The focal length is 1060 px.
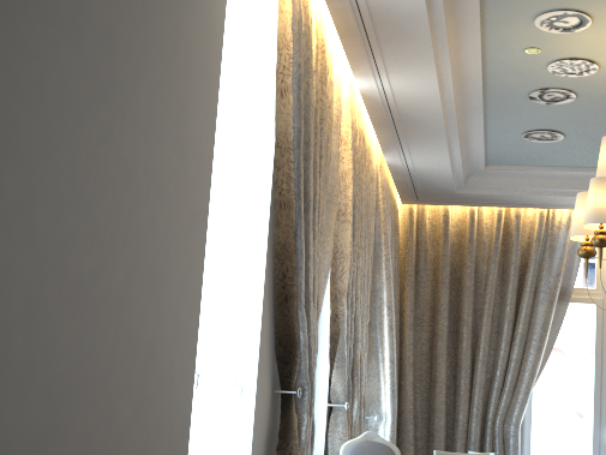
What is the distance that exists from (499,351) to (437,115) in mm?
4056

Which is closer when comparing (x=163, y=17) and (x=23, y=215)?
(x=23, y=215)

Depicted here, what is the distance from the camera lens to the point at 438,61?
8326 millimetres

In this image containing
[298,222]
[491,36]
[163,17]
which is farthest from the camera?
[491,36]

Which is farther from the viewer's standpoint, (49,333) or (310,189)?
(310,189)

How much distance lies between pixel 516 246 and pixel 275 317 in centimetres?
647

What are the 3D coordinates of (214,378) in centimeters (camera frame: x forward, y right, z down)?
(661, -55, 94)

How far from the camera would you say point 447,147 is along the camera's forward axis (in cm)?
1050

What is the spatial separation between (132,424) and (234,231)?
255cm

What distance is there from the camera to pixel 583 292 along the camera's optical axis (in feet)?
42.6

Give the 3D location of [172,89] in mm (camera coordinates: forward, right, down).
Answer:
(4747, -572, -605)

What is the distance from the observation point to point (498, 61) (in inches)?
347

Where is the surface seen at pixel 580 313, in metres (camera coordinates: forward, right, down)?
(19.20, 5.08, 1.58)

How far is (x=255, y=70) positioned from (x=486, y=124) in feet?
13.6

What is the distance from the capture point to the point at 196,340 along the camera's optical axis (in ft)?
17.2

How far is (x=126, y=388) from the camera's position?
4282mm

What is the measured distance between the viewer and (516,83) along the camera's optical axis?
30.5 feet

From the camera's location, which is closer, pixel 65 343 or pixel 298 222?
pixel 65 343

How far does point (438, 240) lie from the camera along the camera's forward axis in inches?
513

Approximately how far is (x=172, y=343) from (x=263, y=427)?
2.10 metres

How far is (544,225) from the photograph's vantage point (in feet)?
42.0

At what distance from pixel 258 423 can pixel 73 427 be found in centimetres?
297

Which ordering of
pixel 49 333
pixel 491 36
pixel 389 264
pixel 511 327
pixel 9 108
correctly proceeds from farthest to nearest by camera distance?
pixel 511 327 > pixel 389 264 > pixel 491 36 > pixel 49 333 > pixel 9 108
